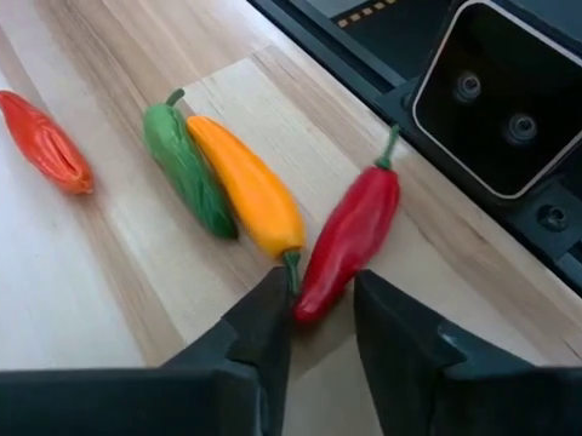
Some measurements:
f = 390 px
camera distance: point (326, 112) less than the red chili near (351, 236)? No
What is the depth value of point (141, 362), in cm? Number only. 10.2
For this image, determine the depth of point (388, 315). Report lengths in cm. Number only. 7.8
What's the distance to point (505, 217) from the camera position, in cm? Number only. 12.2
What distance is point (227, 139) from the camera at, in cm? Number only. 12.3
